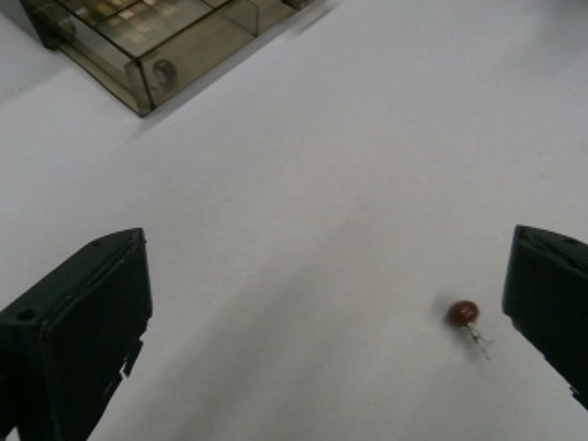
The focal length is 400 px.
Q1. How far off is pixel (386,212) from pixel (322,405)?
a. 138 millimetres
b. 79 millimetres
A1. b. 79 millimetres

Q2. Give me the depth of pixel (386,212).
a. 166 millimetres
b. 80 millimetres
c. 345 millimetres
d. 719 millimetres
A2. a. 166 millimetres

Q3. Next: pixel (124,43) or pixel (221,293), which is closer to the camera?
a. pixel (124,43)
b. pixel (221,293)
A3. b. pixel (221,293)

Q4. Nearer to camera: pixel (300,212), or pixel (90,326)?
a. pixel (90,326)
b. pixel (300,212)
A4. a. pixel (90,326)

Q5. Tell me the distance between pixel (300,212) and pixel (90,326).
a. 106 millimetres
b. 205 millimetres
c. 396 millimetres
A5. a. 106 millimetres

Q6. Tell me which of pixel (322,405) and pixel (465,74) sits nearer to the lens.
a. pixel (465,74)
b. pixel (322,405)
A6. b. pixel (322,405)

